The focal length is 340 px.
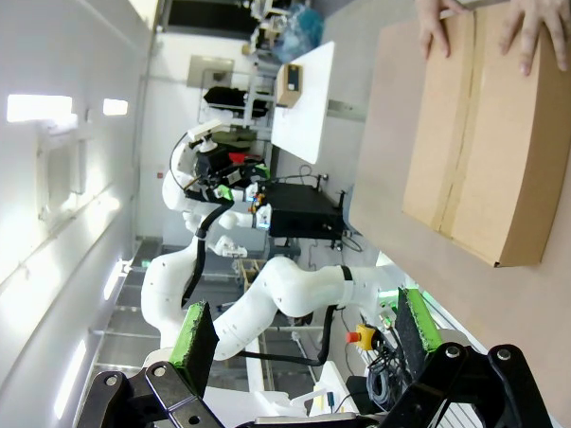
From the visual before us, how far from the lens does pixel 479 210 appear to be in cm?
39.8

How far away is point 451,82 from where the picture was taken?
463mm

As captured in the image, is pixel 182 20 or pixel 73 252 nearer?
pixel 73 252

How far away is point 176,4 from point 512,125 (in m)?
6.29

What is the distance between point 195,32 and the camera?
5.30 meters

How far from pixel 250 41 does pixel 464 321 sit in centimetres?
596.5

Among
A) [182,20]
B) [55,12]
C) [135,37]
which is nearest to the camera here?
[55,12]

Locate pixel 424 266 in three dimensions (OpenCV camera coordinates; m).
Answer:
(0.287, 0.107, 0.670)

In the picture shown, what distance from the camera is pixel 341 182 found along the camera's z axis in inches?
124.68

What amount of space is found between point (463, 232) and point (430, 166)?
0.13 metres

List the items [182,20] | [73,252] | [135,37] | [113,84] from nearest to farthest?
[73,252]
[113,84]
[135,37]
[182,20]

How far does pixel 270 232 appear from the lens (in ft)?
8.84

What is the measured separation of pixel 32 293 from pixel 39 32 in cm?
186.5

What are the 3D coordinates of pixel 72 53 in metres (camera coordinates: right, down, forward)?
(-1.860, -1.414, 2.390)

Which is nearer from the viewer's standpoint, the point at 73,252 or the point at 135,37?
the point at 73,252

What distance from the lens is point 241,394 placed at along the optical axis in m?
1.21

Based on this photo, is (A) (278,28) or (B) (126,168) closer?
(A) (278,28)

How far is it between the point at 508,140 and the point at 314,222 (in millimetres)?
2435

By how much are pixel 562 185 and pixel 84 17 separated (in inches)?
139.44

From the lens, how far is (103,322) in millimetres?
3480

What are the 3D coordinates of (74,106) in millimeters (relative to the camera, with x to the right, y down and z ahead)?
(-1931, -996, 2655)

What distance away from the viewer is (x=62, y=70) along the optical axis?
2268 millimetres

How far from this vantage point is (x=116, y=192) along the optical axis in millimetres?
4341
